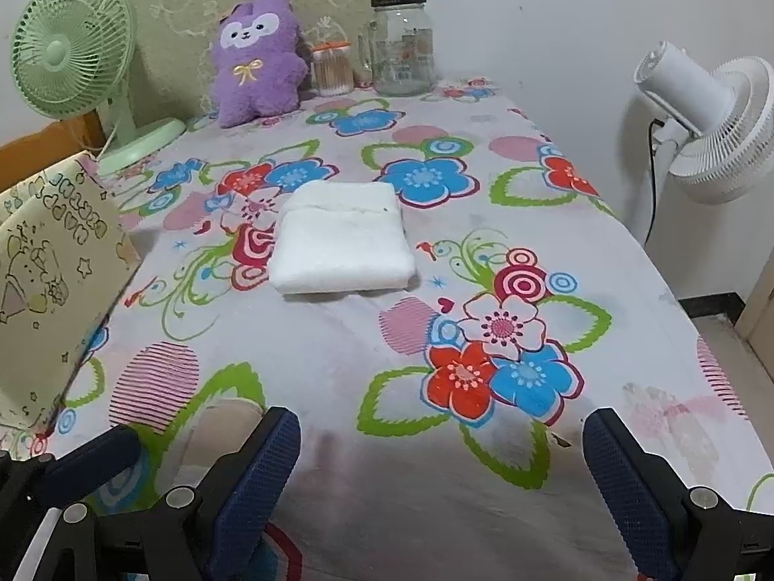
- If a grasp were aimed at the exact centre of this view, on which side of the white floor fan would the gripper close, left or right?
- left
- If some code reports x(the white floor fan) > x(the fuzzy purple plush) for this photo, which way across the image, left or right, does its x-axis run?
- right
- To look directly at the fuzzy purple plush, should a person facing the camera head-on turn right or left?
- right
